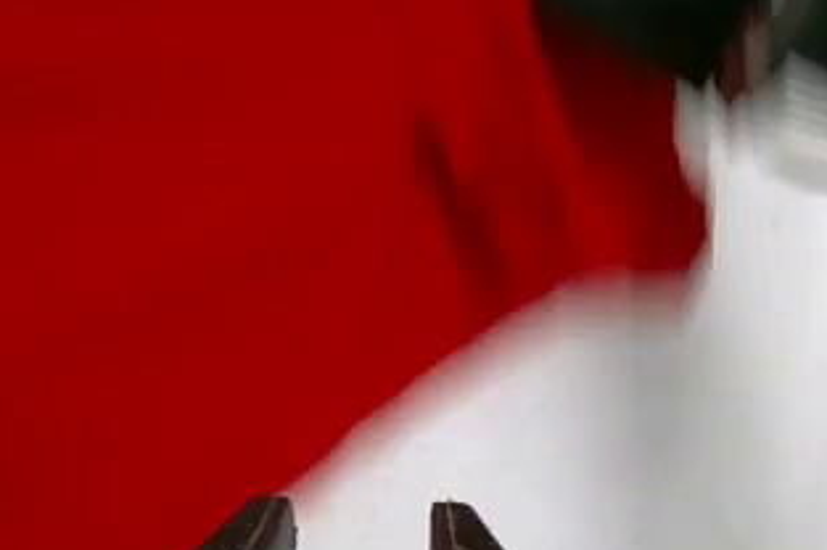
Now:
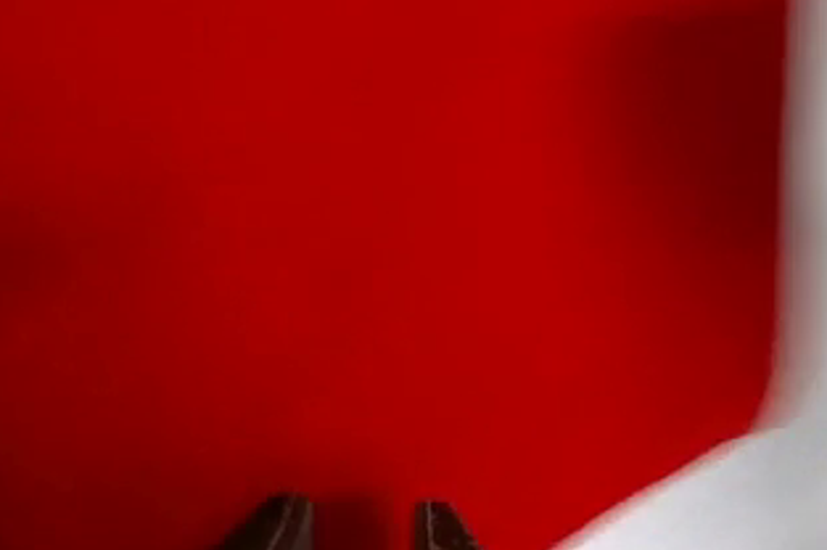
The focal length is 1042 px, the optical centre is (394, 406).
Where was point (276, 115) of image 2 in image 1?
[294, 81]
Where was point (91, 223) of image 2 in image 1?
[209, 114]
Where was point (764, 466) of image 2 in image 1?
[586, 392]
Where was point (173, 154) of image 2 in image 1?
[247, 89]
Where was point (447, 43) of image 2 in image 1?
[377, 65]
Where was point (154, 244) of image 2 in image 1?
[237, 133]
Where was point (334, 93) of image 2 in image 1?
[322, 77]
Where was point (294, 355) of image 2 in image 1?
[302, 215]
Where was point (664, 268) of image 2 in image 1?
[505, 227]
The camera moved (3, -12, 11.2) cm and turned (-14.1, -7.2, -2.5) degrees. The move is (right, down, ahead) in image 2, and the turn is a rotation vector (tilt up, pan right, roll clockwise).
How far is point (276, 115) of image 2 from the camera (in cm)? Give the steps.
Match in image 1: (294, 81)
Lens distortion: small
Without the rotation = (294, 81) rotated by (14.1, 7.2, 2.5) degrees = (444, -231)
Parallax in y = -231 - 115 = -346 px
Pixels from centre = -231 - 406 = -637 px
Depth = (focal length · move down - pixels from centre · move ahead) / parallax = (1042 · (-12) - (-637) · 11.2) / (-346) = (-12504 - (-7134.4)) / (-346) = -5369.6 / (-346) = 15.5 cm
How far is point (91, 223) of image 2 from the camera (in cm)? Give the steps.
Match in image 1: (209, 114)
Lens distortion: small
Without the rotation = (209, 114) rotated by (14.1, 7.2, 2.5) degrees = (350, -189)
Parallax in y = -189 - 223 = -412 px
Pixels from centre = -189 - 406 = -595 px
Depth = (focal length · move down - pixels from centre · move ahead) / parallax = (1042 · (-12) - (-595) · 11.2) / (-412) = (-12504 - (-6664)) / (-412) = -5840 / (-412) = 14.2 cm
